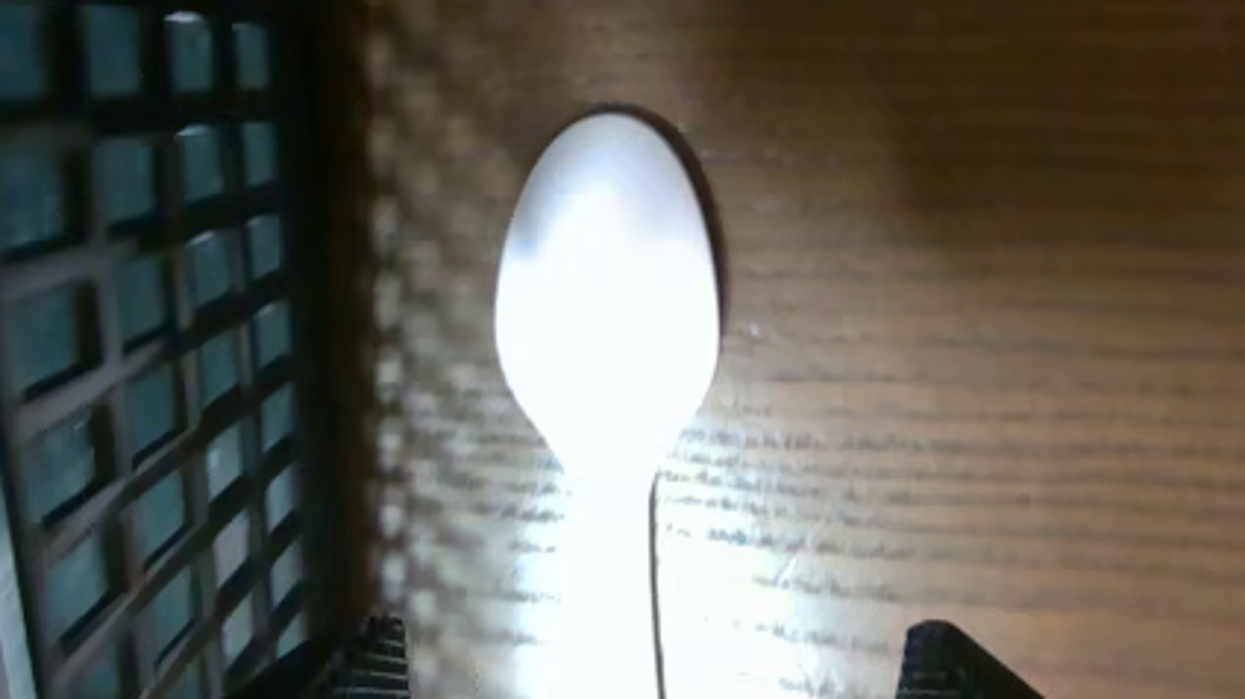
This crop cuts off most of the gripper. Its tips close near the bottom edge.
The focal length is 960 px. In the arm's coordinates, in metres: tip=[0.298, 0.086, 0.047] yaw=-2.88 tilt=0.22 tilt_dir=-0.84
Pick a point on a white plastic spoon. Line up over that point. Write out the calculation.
White plastic spoon: pixel (612, 318)
Where the gripper would land: (685, 470)
Offset right in the picture ≈ -0.012 m
Offset up in the picture ≈ 0.026 m
Picture right, in the arm's axes = (cos(yaw), sin(yaw)) = (cos(-2.88), sin(-2.88)) = (-0.966, -0.259)
Picture up, in the arm's axes = (-sin(yaw), cos(yaw)) = (0.259, -0.966)
Move = offset right · picture right + offset up · picture up = -0.012 · (-0.966, -0.259) + 0.026 · (0.259, -0.966) = (0.018, -0.022) m
Target = tip + move = (0.298, 0.086) + (0.018, -0.022) = (0.316, 0.064) m
Distance to move = √(0.018² + (-0.022)²) = 0.028 m
Lined up already (within 0.02 m)? 0.028 ≥ 0.02, so no
